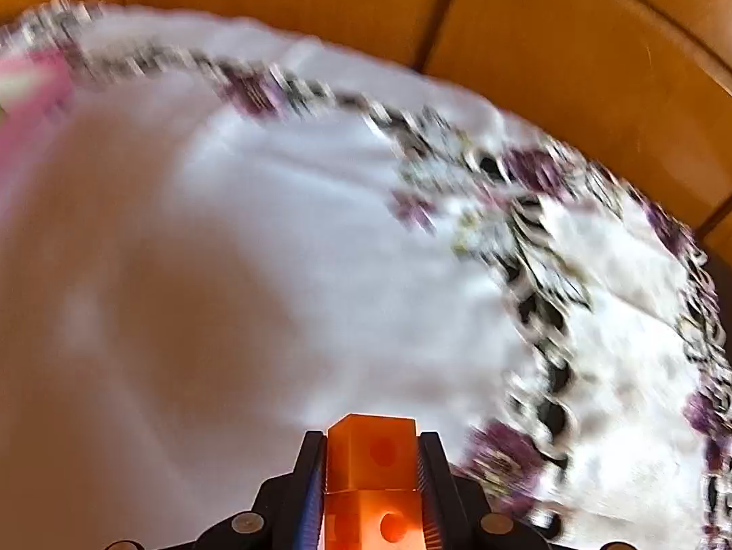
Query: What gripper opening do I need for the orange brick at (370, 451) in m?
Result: ~0.024 meters
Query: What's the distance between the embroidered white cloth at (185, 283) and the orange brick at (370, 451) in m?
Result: ~0.120 meters
